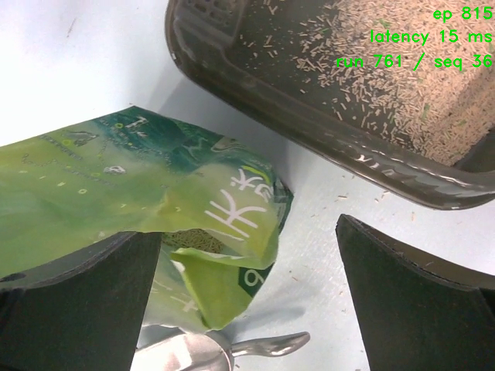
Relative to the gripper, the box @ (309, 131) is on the right.
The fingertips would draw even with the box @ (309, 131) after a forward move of 0.119 m.
